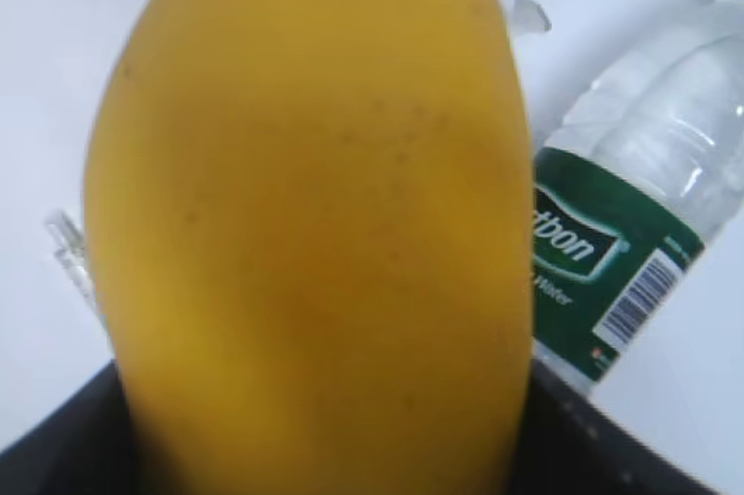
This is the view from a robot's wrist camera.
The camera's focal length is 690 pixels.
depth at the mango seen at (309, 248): 8cm.
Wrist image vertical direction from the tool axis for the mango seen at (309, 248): Up.
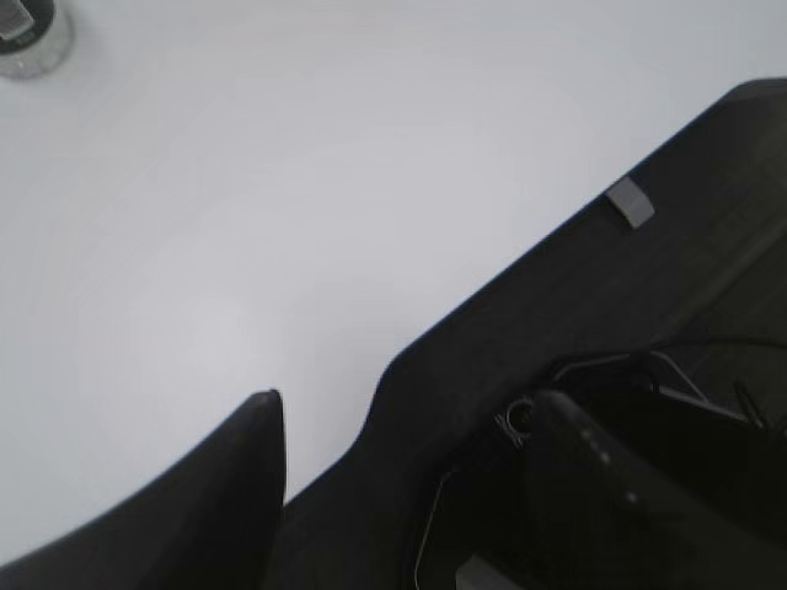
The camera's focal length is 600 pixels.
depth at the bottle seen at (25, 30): 34cm.
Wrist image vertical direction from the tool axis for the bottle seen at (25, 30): Up.
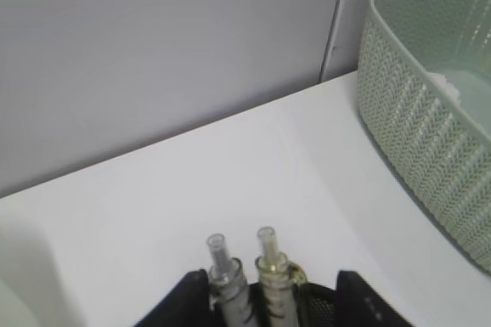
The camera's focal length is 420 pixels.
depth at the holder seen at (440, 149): 23cm.
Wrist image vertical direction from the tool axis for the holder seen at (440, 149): Up.
